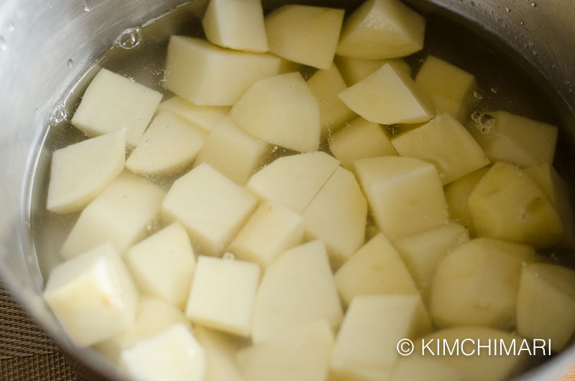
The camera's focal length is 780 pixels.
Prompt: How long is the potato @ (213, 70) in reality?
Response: 4.3 centimeters

